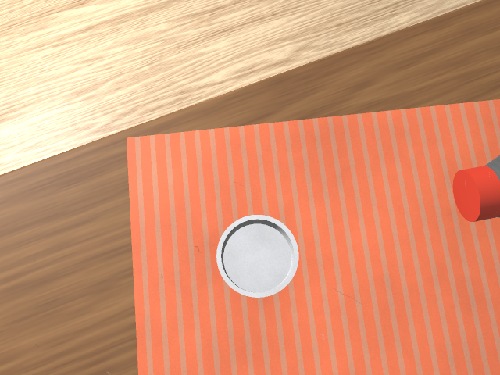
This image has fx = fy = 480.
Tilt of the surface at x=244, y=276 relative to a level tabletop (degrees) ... 0°
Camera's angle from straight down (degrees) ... 13°
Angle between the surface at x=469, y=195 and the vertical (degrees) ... 0°
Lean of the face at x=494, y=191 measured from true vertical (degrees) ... 82°
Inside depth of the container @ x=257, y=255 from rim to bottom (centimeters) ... 1.5 cm
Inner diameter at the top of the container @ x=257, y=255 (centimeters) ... 4.1 cm
